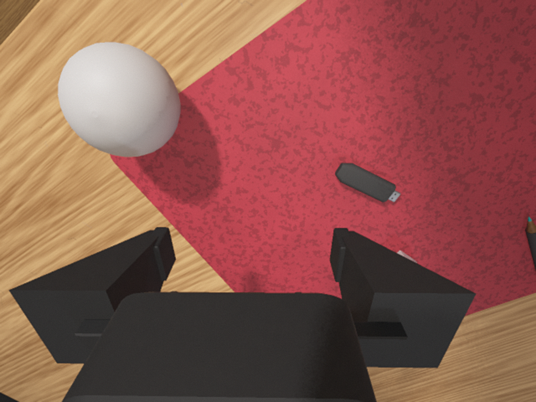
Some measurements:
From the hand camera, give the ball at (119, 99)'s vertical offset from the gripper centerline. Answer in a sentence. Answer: In the gripper frame, the vertical correction needed to align with the ball at (119, 99) is 6.3 cm up.
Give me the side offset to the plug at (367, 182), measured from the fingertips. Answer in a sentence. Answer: Laterally, the plug at (367, 182) lies away from the gripper tips by 7.4 cm to the right.
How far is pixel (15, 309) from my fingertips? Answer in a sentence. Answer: Pixel (15, 309) lies roughly 28.4 cm from the fingertips.
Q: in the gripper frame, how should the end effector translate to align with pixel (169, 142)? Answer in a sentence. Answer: Before approaching pixel (169, 142), the arm must first move 5.9 cm to the left and 2.7 cm up.
